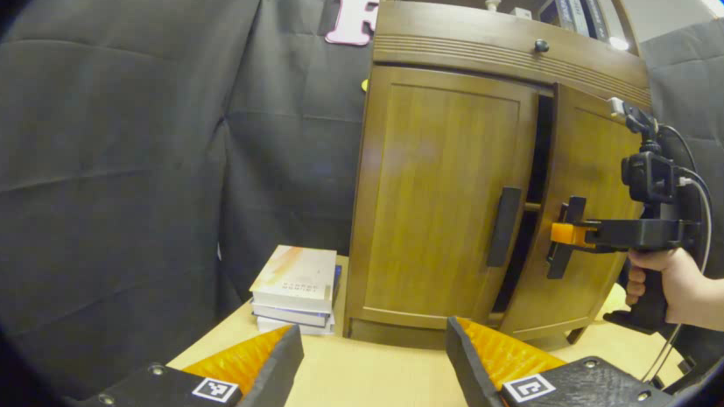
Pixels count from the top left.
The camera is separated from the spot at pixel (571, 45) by 0.33 m.
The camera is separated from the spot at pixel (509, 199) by 0.40 m.
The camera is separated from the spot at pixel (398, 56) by 0.40 m.
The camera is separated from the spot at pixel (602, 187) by 0.37 m.
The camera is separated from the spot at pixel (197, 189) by 0.85 m.
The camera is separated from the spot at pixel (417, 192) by 0.46 m.
